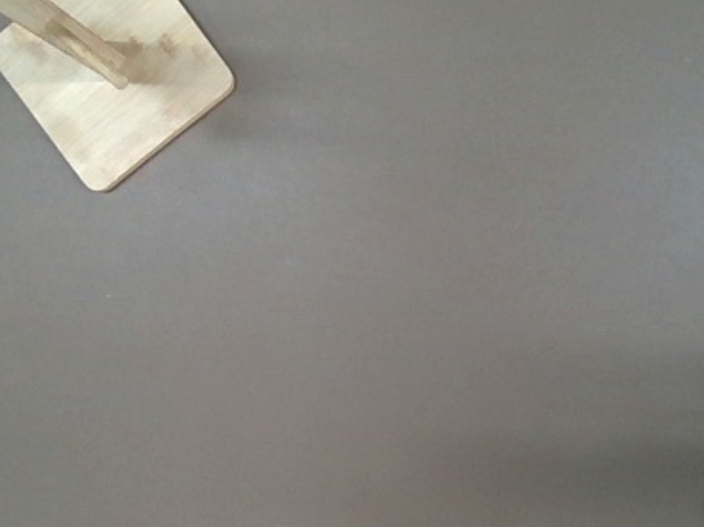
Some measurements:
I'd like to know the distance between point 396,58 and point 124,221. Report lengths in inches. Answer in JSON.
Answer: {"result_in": 10.9}
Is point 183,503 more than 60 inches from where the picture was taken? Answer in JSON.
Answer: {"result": false}
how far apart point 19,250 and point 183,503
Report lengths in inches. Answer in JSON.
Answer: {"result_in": 10.8}
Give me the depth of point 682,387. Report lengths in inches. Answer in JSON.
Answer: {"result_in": 24.9}
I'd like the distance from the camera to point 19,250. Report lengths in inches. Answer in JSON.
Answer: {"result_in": 26.2}
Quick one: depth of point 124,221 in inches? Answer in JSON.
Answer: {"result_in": 26.0}
